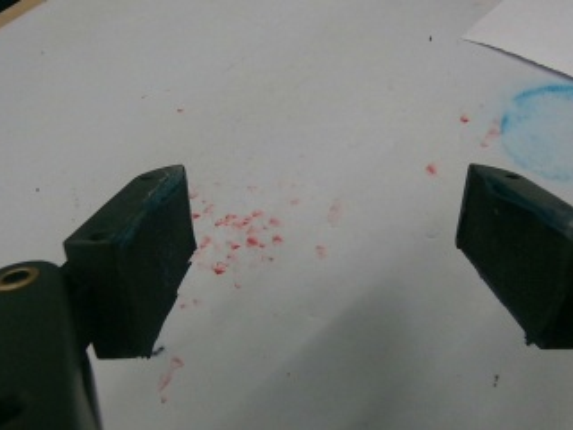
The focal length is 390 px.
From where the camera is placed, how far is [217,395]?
0.424 feet

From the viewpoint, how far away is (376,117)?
0.567 ft

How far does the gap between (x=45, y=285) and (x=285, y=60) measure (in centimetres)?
17.6

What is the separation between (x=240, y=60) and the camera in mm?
223

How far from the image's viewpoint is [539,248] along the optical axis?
0.252ft

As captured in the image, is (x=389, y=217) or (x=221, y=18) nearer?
(x=389, y=217)

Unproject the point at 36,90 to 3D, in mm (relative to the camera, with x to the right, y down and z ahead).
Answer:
(-165, -82, 264)

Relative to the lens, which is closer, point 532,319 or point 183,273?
point 532,319

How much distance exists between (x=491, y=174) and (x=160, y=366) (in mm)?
124

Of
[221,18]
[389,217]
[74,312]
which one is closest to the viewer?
[74,312]

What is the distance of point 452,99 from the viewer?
0.17 m

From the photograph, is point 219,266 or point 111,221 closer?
point 111,221

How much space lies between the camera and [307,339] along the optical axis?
0.429 ft

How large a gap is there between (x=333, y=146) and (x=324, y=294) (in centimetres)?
6.8

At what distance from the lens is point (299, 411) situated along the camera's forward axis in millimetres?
120

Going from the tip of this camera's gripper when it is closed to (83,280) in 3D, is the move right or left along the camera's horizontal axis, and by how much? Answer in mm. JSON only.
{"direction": "left", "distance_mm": 50}

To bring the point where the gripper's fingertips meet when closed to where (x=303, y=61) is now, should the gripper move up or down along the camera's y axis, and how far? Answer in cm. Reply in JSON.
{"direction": "up", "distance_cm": 7.7}

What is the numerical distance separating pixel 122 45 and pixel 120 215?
228 millimetres

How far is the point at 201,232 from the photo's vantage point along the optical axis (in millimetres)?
166

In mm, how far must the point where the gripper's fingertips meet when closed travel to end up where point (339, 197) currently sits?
50

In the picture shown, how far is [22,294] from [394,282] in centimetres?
10.5

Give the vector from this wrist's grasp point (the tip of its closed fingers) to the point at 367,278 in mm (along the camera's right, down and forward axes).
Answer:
(18, 27, 29)

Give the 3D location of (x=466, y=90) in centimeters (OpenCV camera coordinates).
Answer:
(8.0, -5.5, 16.8)

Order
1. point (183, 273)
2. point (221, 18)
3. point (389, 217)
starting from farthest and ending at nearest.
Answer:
1. point (221, 18)
2. point (389, 217)
3. point (183, 273)

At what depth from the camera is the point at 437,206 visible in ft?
0.47

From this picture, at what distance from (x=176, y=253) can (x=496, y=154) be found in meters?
0.12

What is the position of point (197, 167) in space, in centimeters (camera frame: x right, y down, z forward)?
(-4.2, -2.2, 18.7)
